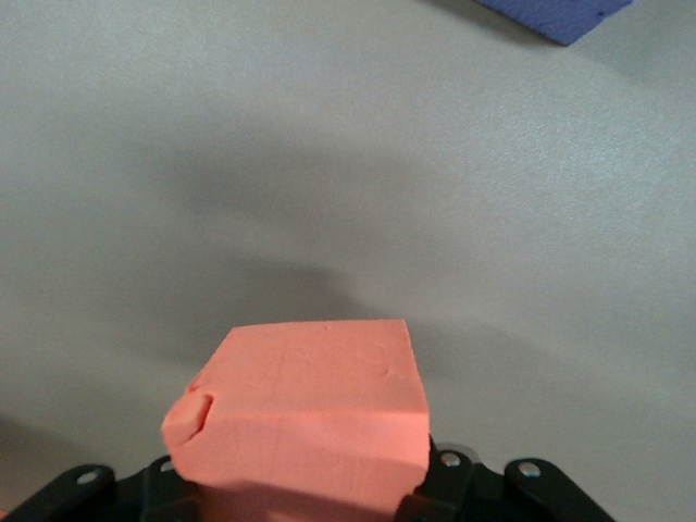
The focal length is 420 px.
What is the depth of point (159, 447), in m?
0.262
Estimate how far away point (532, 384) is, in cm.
21.8
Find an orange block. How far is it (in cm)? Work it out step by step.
Position in the image: (300, 423)
Opposite edges: (164, 420), (427, 420)
Size in the image = 427 - 164 = 263 px
Physical size ≈ 6.1 cm
Depth = focal length · physical size / size in the image = 420 · 6.1 / 263 = 9.7 cm
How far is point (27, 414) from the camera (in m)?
0.269
